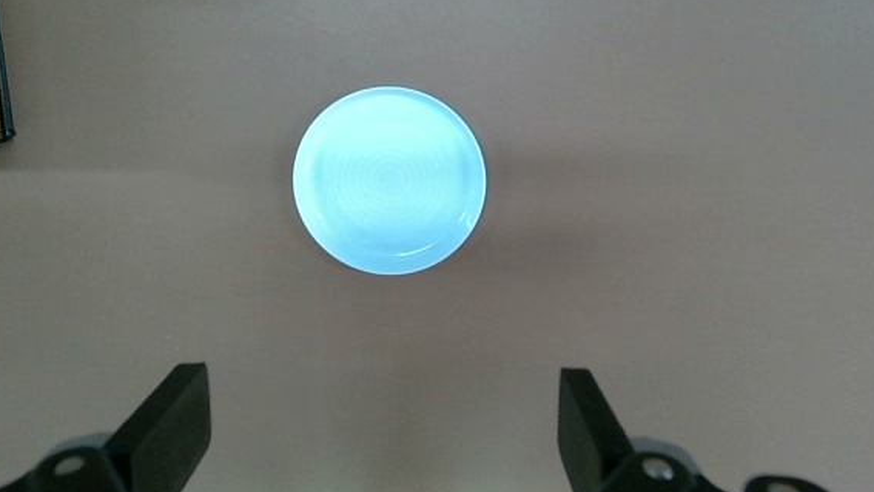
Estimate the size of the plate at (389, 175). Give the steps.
Actual size ≈ 18.6 cm
Edge pixels: (293, 180), (484, 180)
Size in the image = 484 − 293 = 191 px
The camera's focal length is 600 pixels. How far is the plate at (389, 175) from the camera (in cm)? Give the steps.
Distance = focal length × actual size ÷ size in the image = 600 × 18.6 ÷ 191 = 58.4 cm
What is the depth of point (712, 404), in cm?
64.0
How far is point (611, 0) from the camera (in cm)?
55.8
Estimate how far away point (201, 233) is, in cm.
60.5
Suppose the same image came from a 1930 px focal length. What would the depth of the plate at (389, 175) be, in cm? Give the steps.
Distance = focal length × actual size ÷ size in the image = 1930 × 18.6 ÷ 191 = 187.9 cm
